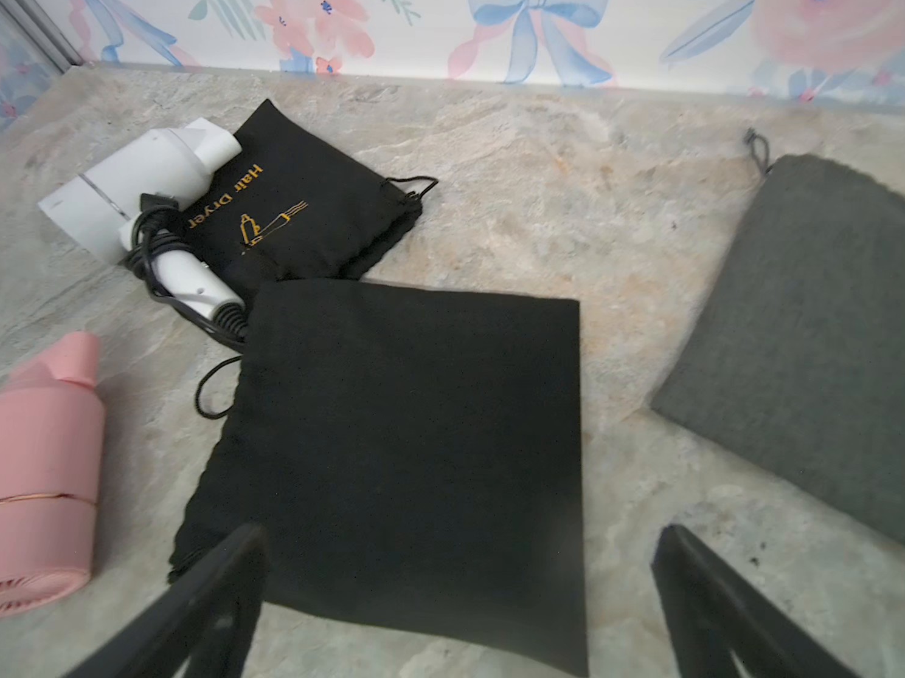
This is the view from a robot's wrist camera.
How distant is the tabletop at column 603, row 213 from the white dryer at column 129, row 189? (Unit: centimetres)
44.1 cm
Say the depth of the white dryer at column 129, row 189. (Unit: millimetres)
375 mm
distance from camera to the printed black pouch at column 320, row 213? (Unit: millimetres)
405 mm
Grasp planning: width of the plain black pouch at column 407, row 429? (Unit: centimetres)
25.6 cm
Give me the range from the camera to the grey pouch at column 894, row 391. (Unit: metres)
0.271 m
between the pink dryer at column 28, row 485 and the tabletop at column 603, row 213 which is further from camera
The tabletop
